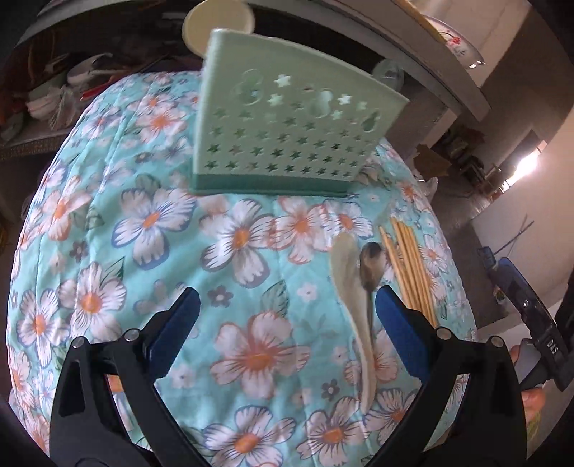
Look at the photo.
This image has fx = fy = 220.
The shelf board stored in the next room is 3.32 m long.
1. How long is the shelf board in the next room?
The shelf board is 3.32 m long.
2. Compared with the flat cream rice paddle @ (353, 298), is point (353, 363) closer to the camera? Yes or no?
yes
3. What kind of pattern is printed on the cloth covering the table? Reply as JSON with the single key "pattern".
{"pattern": "floral"}
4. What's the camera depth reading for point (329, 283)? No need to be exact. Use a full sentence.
In this image, the depth of point (329, 283) is roughly 19 centimetres.
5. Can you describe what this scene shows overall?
A table covered with a light blue flowered cloth holds a mint-green container with cut-out holes, a cream spoon, a metal spoon and a bundle of thin wooden-looking sticks. Two black gripper fingers reach in from the bottom of the view. Part of a person's hand and a dark device can be seen at the right edge.
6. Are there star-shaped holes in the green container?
Yes, the green container has star-shaped holes.
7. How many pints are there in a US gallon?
8 pints
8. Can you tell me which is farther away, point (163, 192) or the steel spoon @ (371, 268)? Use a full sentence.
Between point (163, 192) and the steel spoon @ (371, 268), the more distant from the lens is the steel spoon @ (371, 268).
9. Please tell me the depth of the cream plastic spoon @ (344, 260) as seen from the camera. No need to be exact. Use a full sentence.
The cream plastic spoon @ (344, 260) sits 21 centimetres from the camera.
